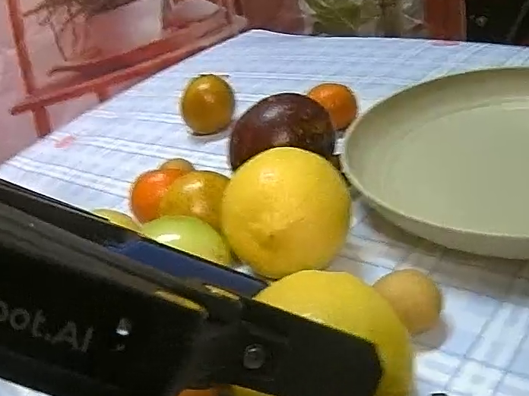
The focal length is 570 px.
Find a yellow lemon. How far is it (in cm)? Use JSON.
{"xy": [286, 205], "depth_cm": 22.1}
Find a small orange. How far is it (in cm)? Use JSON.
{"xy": [147, 191], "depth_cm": 28.9}
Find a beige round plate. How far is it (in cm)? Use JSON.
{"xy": [506, 161], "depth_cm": 29.2}
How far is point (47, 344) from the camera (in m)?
0.075
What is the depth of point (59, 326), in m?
0.076
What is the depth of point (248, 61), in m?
0.564
